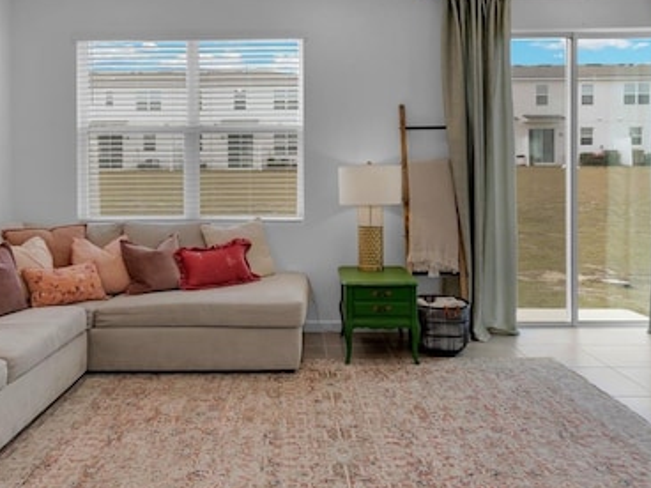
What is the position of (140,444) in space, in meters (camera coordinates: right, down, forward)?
(-0.83, 0.90, 2.77)

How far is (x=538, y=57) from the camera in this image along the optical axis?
15.7 feet

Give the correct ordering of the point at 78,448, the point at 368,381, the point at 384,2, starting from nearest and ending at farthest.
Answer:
1. the point at 78,448
2. the point at 368,381
3. the point at 384,2

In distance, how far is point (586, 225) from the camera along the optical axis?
4.89 m

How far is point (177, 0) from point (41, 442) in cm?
331

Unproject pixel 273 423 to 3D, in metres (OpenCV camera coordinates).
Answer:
(-0.26, 0.87, 3.04)

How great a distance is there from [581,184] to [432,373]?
2.12m

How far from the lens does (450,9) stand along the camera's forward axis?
14.7 ft

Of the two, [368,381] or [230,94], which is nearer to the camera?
[368,381]

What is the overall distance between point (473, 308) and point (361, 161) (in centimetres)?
138

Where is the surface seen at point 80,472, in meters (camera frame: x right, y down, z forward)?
(-1.00, 0.93, 2.50)

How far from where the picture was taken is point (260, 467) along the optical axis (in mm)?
2581

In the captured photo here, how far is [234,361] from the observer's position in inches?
148

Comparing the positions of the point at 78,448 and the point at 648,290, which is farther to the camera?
the point at 648,290

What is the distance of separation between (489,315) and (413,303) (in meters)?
0.96

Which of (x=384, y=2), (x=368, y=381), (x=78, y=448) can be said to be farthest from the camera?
(x=384, y=2)

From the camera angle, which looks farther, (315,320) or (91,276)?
(315,320)

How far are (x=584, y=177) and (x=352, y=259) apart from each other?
193cm

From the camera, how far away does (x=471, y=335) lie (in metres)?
4.64

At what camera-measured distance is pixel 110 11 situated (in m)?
4.57

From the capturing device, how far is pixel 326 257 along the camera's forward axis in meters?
4.77

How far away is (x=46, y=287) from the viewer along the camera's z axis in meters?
3.66

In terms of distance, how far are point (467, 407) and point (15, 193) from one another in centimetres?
369
